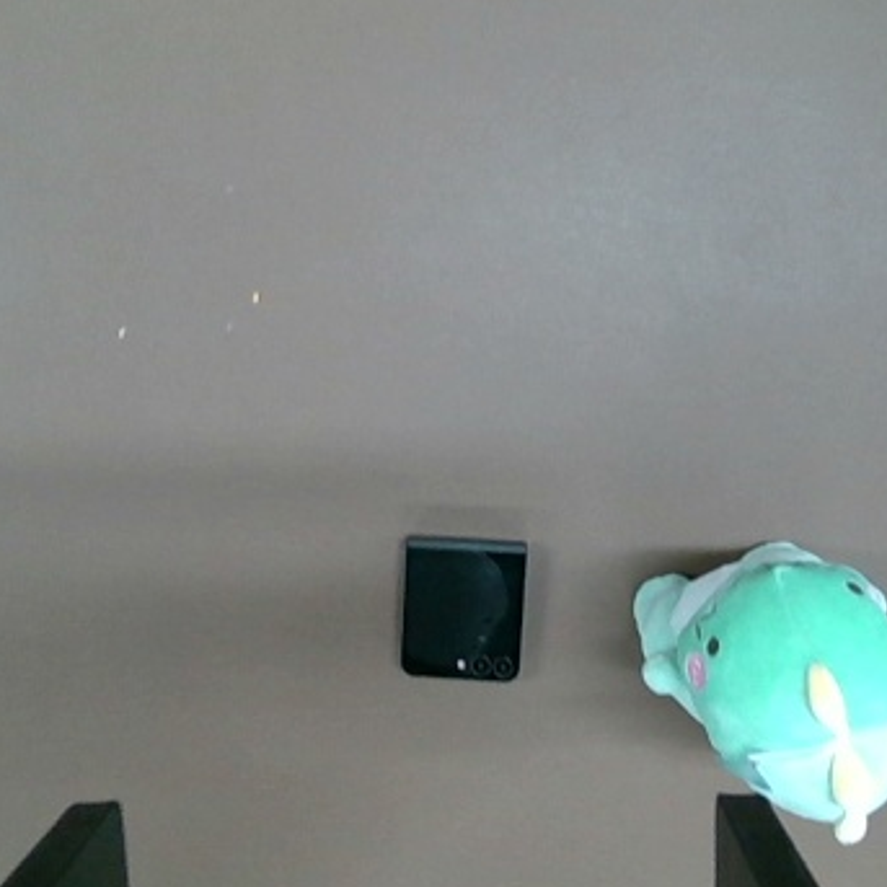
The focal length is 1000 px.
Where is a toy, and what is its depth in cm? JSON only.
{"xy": [777, 647], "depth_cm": 41.9}
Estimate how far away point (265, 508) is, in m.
0.594
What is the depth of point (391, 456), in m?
0.588
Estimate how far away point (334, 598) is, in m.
0.600
